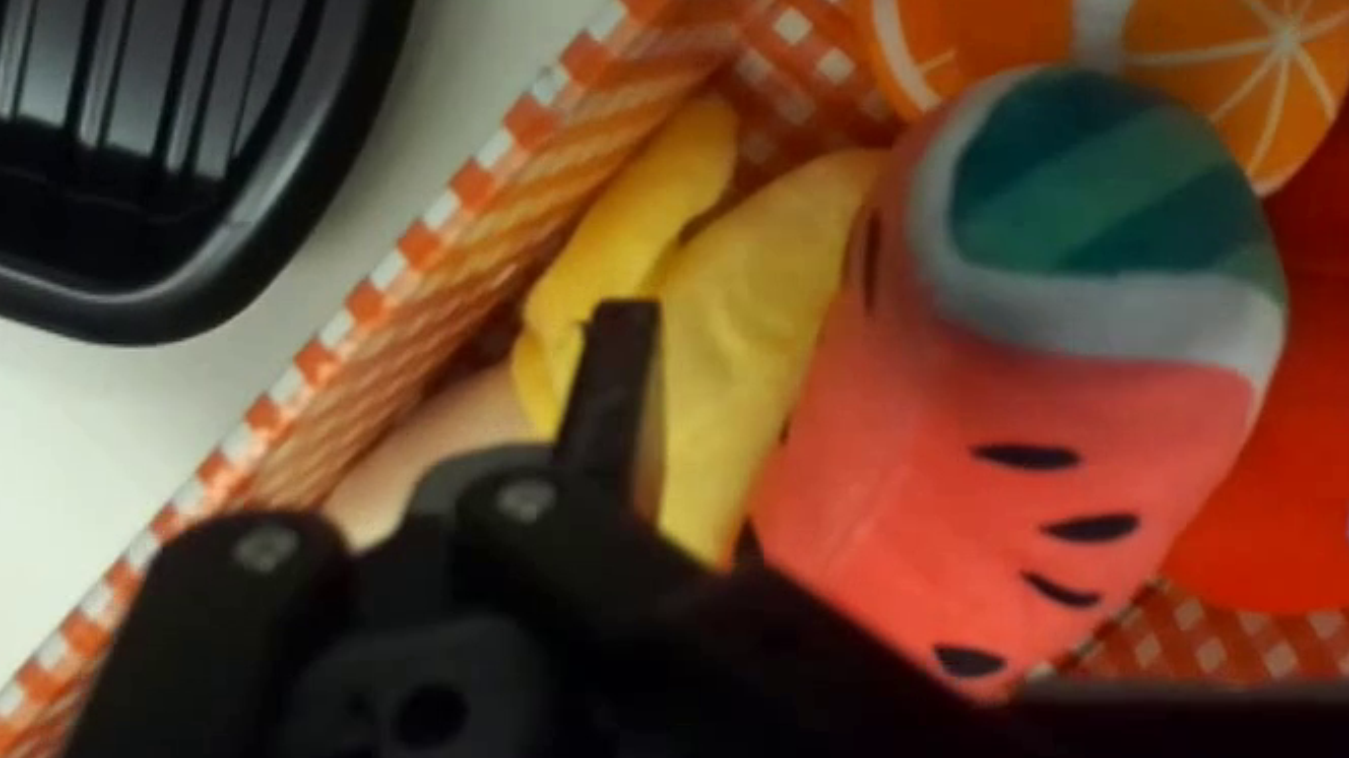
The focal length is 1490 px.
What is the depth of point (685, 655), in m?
0.090
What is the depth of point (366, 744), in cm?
11.0
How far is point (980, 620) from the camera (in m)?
0.185
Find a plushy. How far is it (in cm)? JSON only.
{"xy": [1057, 322], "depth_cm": 13.9}
